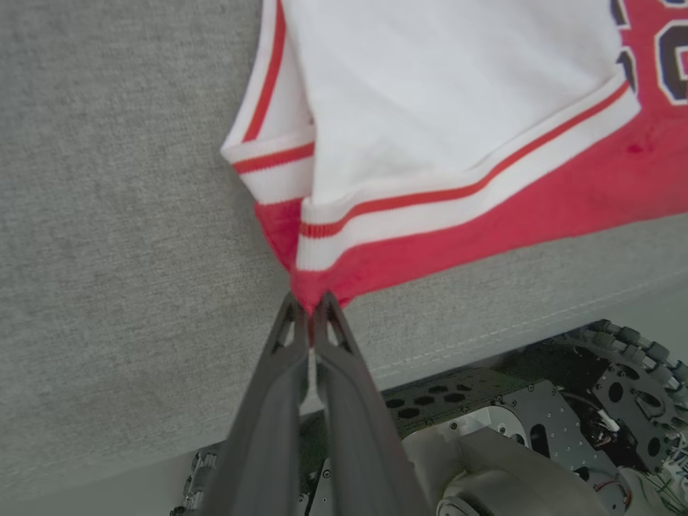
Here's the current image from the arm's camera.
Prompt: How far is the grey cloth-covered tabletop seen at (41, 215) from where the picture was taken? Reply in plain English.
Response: The camera sees the grey cloth-covered tabletop seen at (41, 215) at a depth of 99 mm.

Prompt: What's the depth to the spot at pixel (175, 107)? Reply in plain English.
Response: In this image, the depth of the spot at pixel (175, 107) is roughly 112 mm.

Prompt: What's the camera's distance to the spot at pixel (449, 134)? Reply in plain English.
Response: The distance from the camera to the spot at pixel (449, 134) comes out to 131 mm.

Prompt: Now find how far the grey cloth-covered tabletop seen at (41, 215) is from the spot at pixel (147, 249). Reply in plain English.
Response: The actual distance between the spot at pixel (147, 249) and the grey cloth-covered tabletop seen at (41, 215) is close to 32 mm.

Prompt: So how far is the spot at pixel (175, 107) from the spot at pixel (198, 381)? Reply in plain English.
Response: In the real scene, the spot at pixel (175, 107) and the spot at pixel (198, 381) are separated by 96 mm, point to point.

